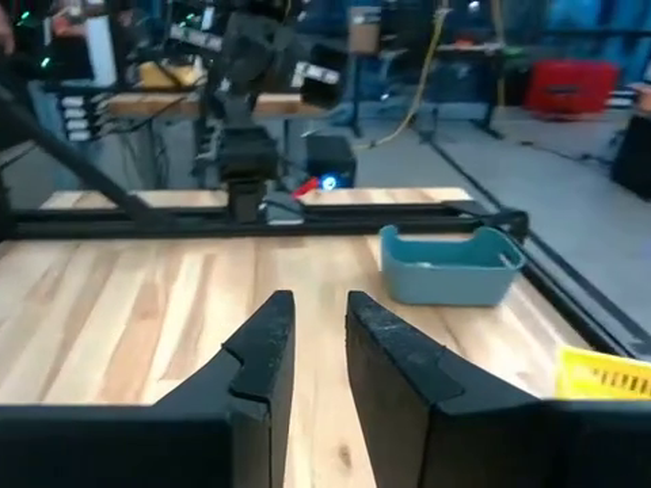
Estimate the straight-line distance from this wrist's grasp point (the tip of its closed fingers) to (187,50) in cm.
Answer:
38.1

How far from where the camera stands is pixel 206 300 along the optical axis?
1.758 feet

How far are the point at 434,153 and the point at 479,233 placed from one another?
11.777ft

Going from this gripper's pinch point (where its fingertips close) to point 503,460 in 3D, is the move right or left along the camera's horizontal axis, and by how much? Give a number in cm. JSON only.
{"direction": "right", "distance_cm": 1.8}

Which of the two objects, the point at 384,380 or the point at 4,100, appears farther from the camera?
the point at 4,100

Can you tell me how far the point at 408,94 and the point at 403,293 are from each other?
4.34m

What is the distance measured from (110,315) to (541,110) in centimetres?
526.0

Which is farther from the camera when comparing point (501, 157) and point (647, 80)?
point (647, 80)

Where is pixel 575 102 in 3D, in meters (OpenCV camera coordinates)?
(2.580, -1.468, 4.799)

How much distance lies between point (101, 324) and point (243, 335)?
1.554 feet

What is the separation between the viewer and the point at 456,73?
463.8cm

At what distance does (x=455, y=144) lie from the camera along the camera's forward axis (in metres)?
4.38

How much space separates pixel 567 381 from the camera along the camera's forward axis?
1.233ft

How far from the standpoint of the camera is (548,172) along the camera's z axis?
3747 millimetres

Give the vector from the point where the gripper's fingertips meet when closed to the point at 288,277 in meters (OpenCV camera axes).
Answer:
(-0.052, 0.026, 0.485)

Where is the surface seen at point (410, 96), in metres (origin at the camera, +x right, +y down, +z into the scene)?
(0.837, -1.471, 4.515)

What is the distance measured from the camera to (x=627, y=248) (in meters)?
2.60

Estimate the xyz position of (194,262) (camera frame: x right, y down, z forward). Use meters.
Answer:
(-0.186, 0.026, 0.616)

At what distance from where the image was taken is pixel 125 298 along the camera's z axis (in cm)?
53.0

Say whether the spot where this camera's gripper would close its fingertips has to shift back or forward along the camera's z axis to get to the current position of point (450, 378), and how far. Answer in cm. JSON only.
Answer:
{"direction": "back", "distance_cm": 4.2}

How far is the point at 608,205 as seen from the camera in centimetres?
315.3

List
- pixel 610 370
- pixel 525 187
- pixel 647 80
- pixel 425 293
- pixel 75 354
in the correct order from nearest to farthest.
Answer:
1. pixel 610 370
2. pixel 75 354
3. pixel 425 293
4. pixel 525 187
5. pixel 647 80

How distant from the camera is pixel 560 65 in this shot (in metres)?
4.65

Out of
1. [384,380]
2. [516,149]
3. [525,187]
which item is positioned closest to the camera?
[384,380]

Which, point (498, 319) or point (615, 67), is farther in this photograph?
point (615, 67)

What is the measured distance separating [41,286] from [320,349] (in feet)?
1.22

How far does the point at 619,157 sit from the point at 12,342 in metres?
4.06
